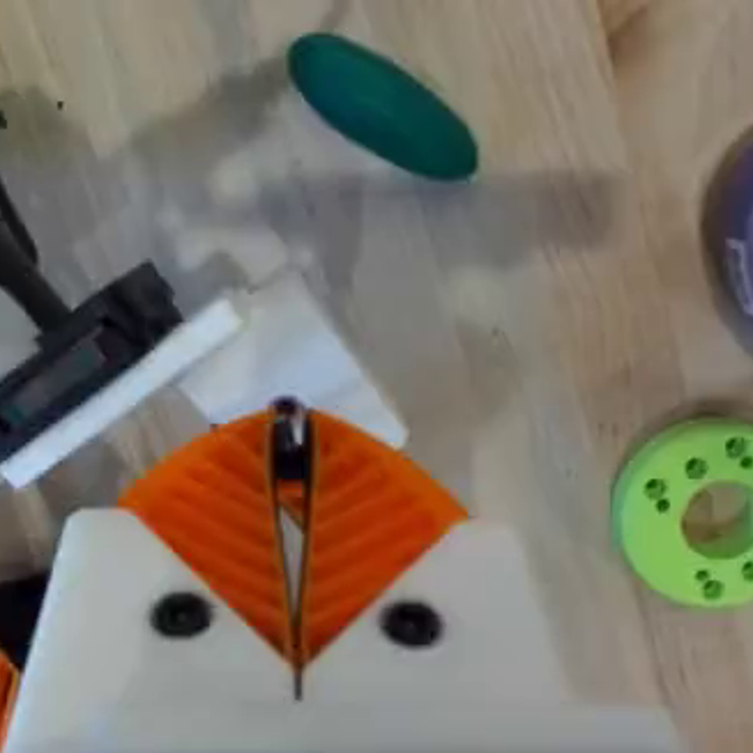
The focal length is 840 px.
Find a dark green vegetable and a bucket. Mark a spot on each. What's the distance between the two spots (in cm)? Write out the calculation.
Dark green vegetable: pixel (381, 104), depth ≈ 33.6 cm
Bucket: pixel (747, 231), depth ≈ 31.8 cm
Difference across the image ≈ 14.6 cm
Depth difference = 33.6 − 31.8 = 1.8 cm
Total distance = √(difference across the image² + depth difference²) = √(14.6² + 1.8²) = 14.7 cm
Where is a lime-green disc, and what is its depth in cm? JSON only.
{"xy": [717, 507], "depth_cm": 39.4}
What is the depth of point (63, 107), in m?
0.375
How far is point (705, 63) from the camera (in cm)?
35.2
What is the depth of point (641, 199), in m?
0.366
